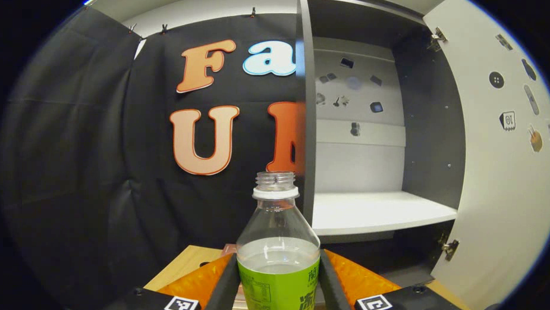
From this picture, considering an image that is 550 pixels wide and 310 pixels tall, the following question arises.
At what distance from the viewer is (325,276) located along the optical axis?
9.8 cm

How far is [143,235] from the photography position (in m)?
0.733

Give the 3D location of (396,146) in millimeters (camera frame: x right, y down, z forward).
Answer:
(418, -43, 558)

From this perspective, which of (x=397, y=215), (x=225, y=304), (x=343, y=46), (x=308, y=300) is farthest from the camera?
(x=343, y=46)

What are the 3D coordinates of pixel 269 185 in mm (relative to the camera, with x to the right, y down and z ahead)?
(-4, 23, 125)

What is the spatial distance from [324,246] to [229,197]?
0.451m

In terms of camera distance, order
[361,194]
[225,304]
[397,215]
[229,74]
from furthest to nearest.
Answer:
[229,74] → [361,194] → [397,215] → [225,304]

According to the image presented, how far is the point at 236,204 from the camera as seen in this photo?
77.5cm

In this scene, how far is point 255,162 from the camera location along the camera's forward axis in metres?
0.764

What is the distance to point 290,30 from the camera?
79.3 centimetres

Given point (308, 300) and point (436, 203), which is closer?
point (308, 300)

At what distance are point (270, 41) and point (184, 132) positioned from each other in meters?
0.647

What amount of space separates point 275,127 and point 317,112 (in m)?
0.218

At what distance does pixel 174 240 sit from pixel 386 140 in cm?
116.9

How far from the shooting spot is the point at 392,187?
55.9 centimetres

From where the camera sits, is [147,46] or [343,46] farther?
[147,46]

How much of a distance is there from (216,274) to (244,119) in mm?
722

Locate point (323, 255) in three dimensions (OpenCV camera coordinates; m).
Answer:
(0.037, 0.087, 0.124)

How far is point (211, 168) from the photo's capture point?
77.9 cm

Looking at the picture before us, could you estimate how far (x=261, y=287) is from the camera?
0.098 meters

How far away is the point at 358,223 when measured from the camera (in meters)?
0.272

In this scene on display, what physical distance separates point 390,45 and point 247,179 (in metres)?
0.881

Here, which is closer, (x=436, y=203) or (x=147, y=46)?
(x=436, y=203)
